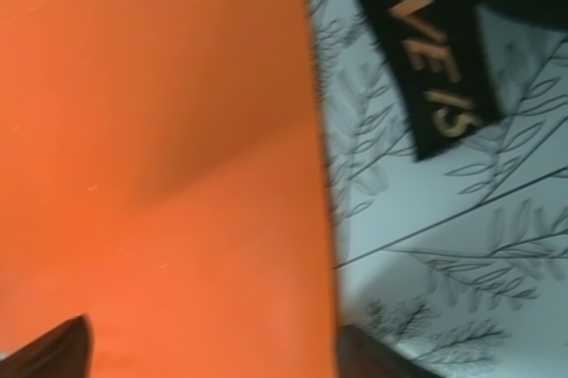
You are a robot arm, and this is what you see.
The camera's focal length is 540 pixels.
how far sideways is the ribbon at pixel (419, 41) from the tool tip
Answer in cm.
right by 4.2 cm
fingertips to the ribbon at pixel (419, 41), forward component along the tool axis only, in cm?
2.0 cm
